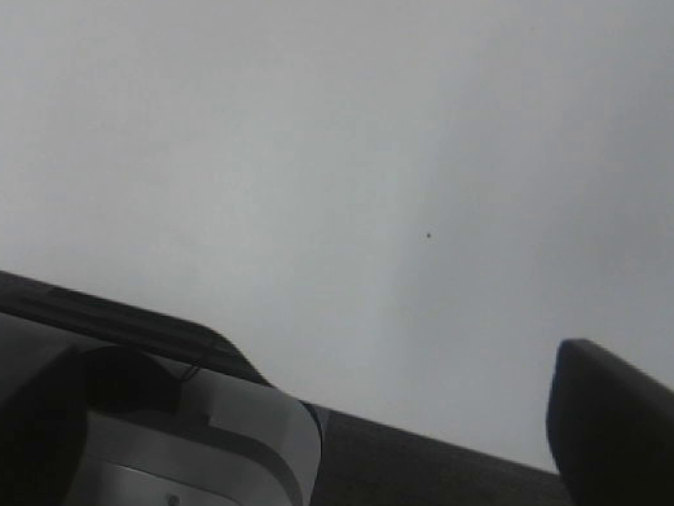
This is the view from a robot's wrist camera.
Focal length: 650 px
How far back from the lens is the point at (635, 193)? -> 31.3 centimetres.
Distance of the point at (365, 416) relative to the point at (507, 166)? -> 14.3 centimetres.
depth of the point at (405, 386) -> 33.0 centimetres.
